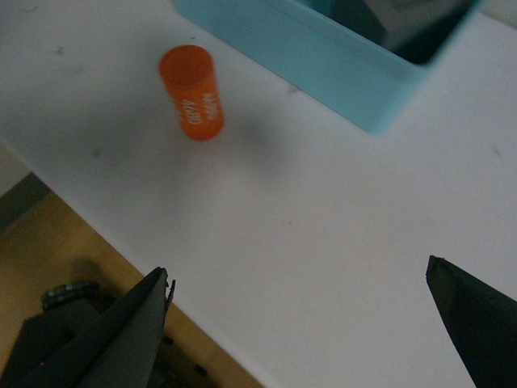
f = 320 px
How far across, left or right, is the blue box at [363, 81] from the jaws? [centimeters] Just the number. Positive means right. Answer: 8.2
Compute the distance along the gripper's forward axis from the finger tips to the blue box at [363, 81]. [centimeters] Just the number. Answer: 21.4
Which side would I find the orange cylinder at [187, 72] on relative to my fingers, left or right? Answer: left
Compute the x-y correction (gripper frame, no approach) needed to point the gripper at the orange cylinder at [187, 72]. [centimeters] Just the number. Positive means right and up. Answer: [-6.7, 2.7]
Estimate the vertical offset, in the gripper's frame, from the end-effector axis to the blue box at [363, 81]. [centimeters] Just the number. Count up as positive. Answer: 1.9
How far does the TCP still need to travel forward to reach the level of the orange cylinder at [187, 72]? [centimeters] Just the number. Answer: 20.5
